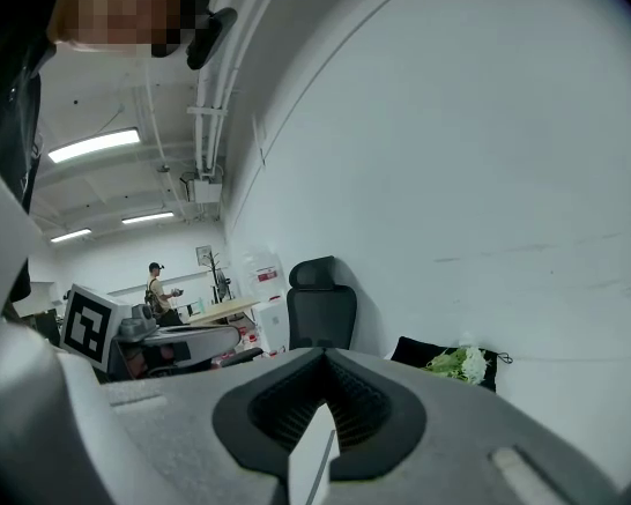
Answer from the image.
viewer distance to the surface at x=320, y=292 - 34 in
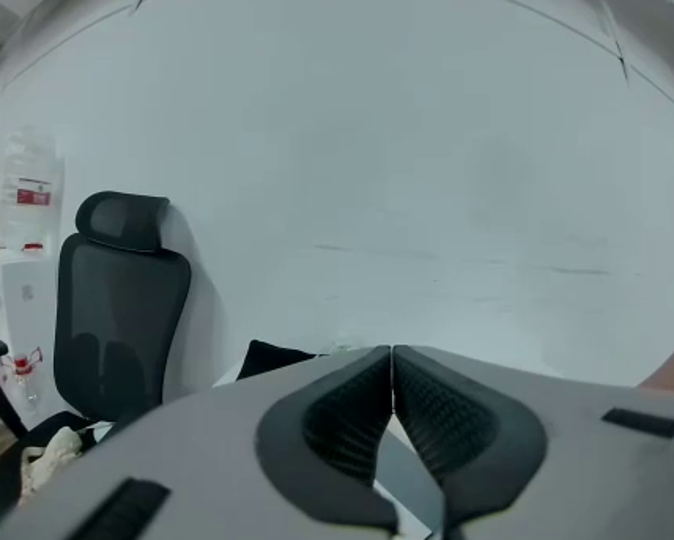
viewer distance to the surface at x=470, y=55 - 19 in
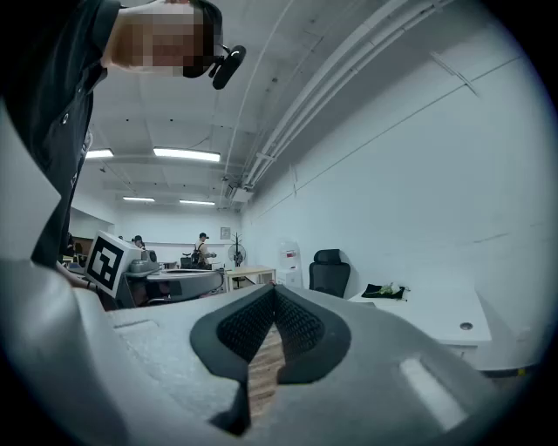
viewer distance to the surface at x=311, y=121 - 72 in
